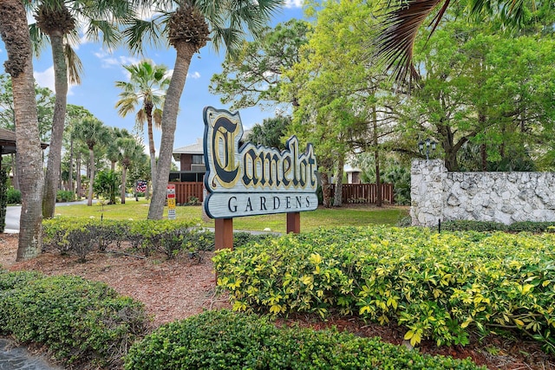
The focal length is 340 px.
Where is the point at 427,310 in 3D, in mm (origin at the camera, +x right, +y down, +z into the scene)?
(1210, 1011, 2721)

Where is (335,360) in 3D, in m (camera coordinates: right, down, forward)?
(0.38, 1.17, 2.26)

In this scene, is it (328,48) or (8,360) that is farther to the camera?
(328,48)

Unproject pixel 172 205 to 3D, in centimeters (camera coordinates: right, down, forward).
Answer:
(-310, 61, 996)

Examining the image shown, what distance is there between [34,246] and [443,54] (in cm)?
1145

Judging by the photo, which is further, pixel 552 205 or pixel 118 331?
pixel 552 205

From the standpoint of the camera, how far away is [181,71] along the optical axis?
8992mm

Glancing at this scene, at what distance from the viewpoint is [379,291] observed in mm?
2896

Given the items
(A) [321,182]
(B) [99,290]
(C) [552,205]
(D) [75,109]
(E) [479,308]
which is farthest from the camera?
(D) [75,109]

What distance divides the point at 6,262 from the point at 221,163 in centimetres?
530

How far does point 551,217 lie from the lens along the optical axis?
10.9m

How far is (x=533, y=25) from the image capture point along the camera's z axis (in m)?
11.1

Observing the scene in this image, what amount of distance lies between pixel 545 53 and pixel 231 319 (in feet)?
36.3

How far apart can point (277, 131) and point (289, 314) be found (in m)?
17.7

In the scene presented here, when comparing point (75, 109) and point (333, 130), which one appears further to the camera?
point (75, 109)

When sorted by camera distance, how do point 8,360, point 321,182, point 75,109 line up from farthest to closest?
point 75,109, point 321,182, point 8,360

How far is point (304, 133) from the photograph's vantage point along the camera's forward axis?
1467 centimetres

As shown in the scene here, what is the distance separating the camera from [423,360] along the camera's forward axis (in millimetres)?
2221

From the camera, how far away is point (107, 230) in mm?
6641

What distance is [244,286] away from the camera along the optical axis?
3.38m

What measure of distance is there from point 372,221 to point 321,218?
227 cm

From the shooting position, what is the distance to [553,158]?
38.0 ft

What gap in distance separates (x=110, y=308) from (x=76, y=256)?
3.71 metres
